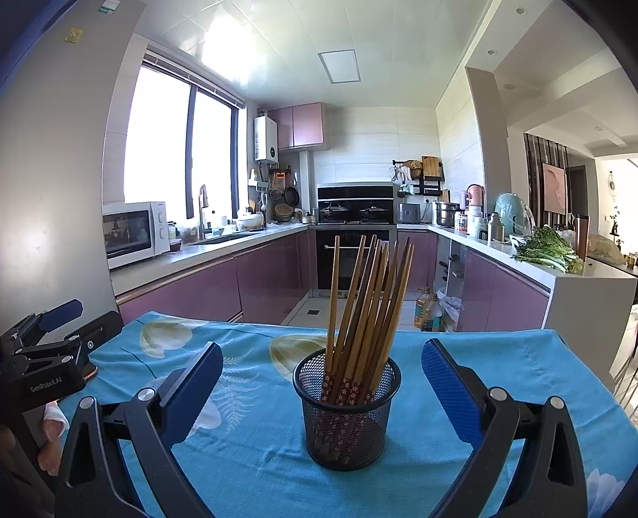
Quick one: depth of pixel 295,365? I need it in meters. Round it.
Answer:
0.4 metres
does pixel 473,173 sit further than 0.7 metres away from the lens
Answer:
yes
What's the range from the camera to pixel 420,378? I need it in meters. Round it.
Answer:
0.3 metres
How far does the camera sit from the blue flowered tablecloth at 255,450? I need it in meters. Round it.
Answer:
0.2 metres
